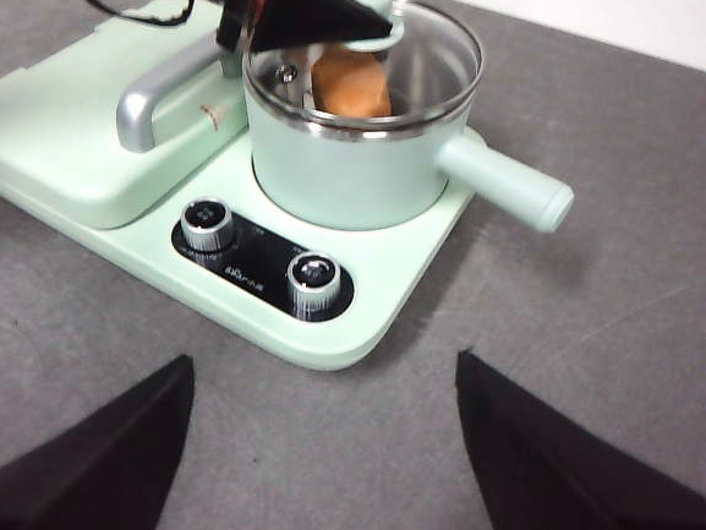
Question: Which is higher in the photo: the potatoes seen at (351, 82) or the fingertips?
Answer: the potatoes seen at (351, 82)

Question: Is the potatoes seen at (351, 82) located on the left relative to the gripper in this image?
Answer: no

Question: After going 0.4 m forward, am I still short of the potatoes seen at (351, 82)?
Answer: no

